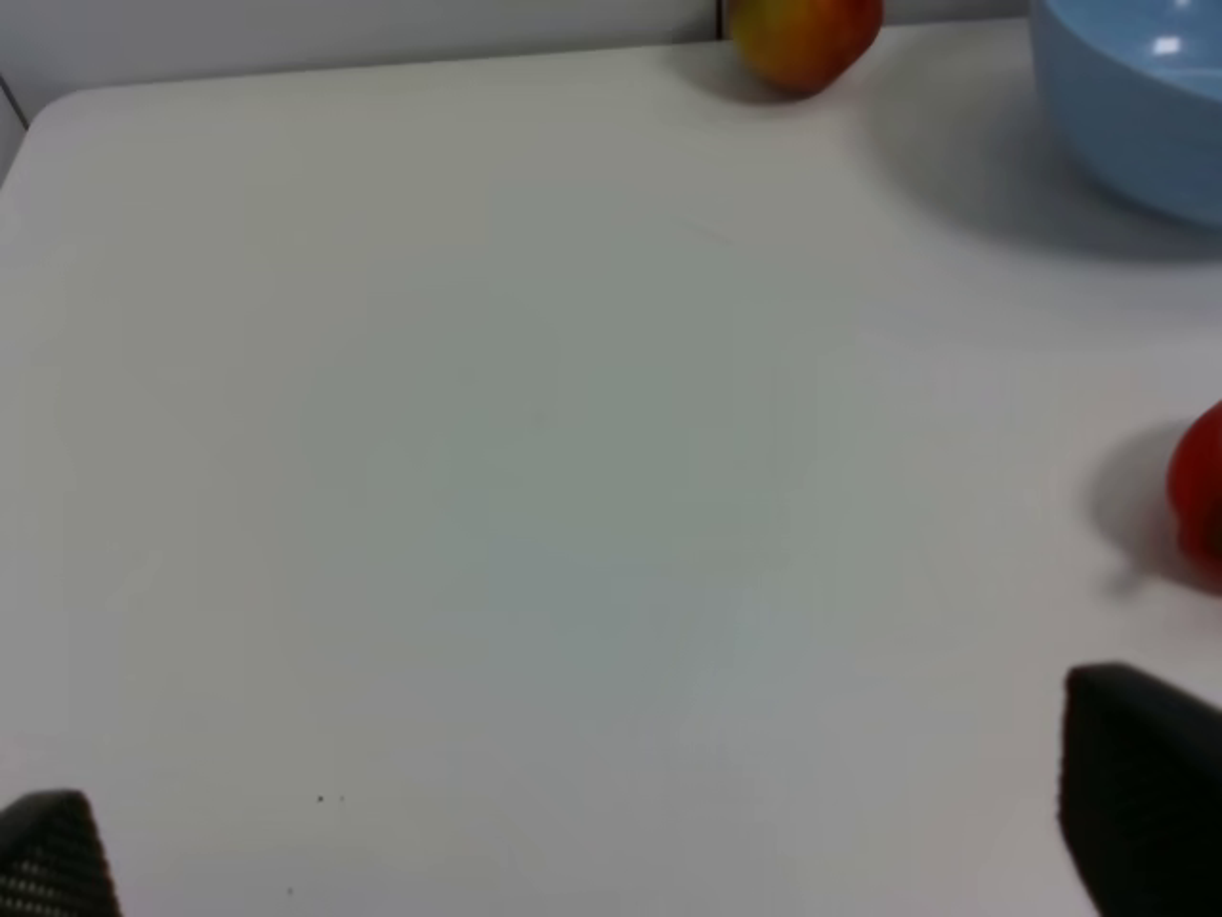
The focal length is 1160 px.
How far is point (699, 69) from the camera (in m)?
0.611
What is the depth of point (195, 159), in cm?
58.3
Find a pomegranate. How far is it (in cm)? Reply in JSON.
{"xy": [802, 37], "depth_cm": 55.1}
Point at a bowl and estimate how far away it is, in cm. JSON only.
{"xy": [1138, 107], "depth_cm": 45.3}
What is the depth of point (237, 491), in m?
0.440
